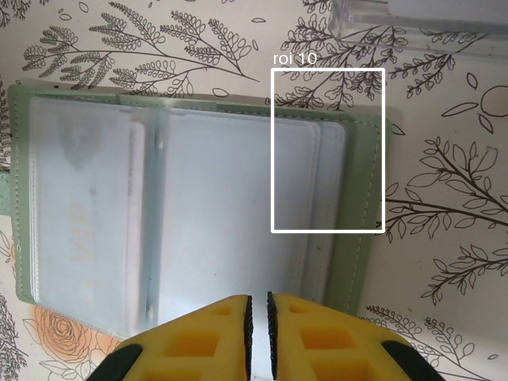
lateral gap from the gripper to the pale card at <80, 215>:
left by 0.08 meters
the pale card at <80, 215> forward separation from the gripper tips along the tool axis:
0.05 meters
